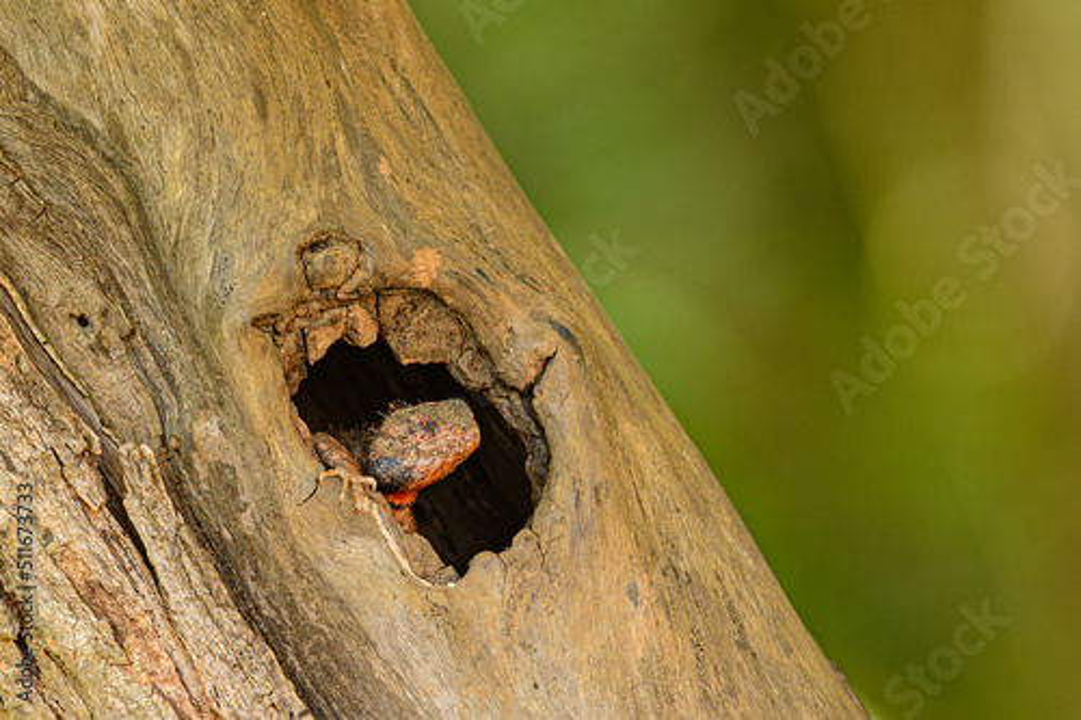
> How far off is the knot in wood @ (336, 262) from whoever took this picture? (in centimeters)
34.3 centimetres
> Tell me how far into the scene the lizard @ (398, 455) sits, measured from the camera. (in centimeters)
35.2 centimetres
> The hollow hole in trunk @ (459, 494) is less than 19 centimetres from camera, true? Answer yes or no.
no
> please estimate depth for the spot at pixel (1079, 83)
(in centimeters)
48.9 centimetres
